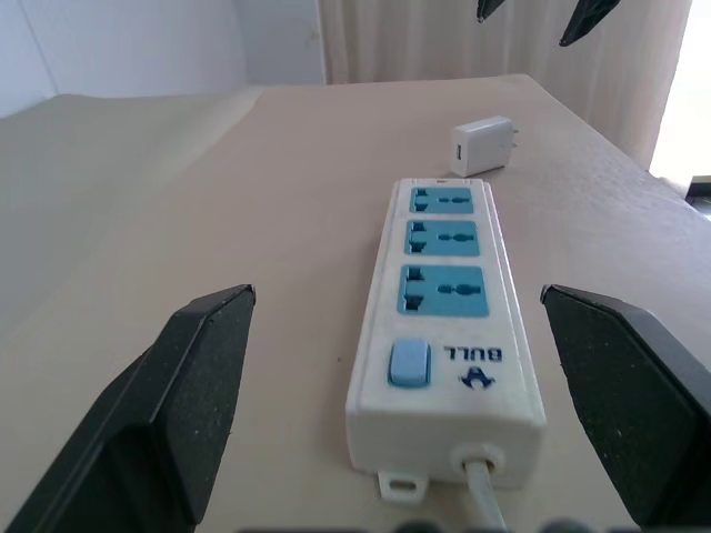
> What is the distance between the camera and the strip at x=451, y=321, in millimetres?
147
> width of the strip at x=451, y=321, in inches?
2.1
